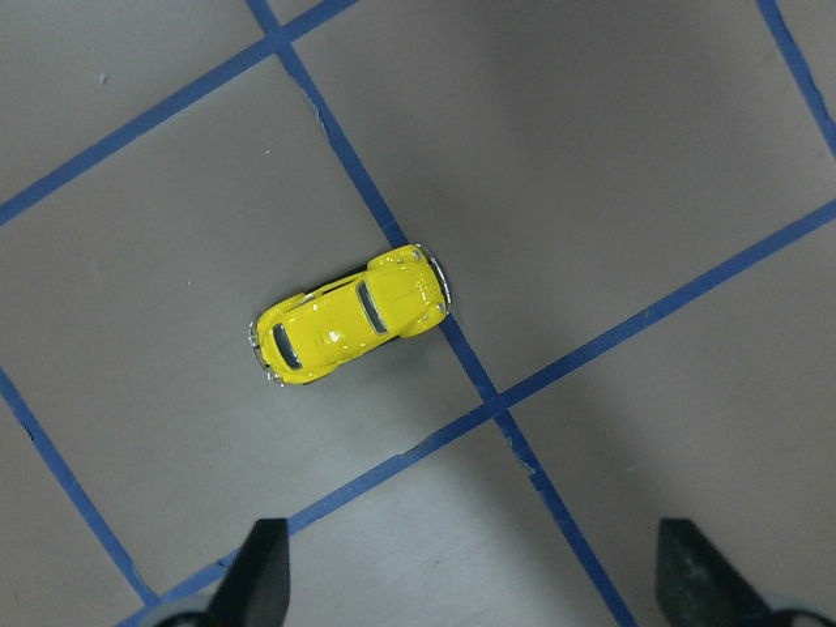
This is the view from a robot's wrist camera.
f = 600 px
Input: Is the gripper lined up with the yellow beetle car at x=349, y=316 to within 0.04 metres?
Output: no
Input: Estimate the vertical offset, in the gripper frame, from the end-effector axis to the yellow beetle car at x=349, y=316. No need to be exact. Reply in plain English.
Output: Shift 0.04 metres up.
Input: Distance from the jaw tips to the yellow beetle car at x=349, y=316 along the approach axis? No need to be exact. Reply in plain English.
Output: Something like 0.16 metres.
